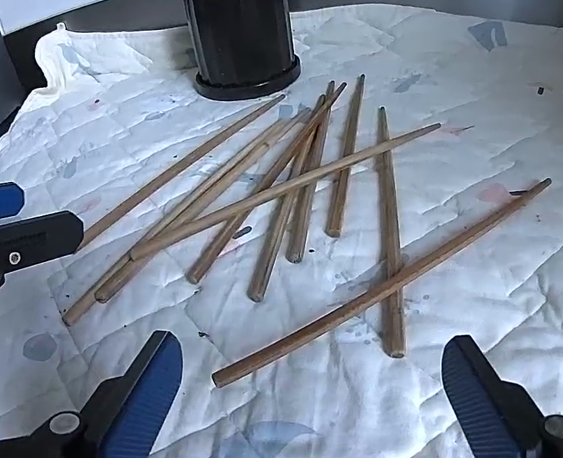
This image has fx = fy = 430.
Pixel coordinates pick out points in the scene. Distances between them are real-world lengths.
Straight-line distance, the spot at (550, 332) to the spot at (561, 344): 1 centimetre.
Of the pair the spot at (17, 302) and the spot at (153, 418), the one farther out is the spot at (17, 302).
The depth of the spot at (386, 445) is 15 centimetres.
As the crow flies, the spot at (153, 418) to the spot at (17, 302) is 22 centimetres.
A straight line from the spot at (74, 316) to the spot at (386, 445) would be 18 centimetres long.
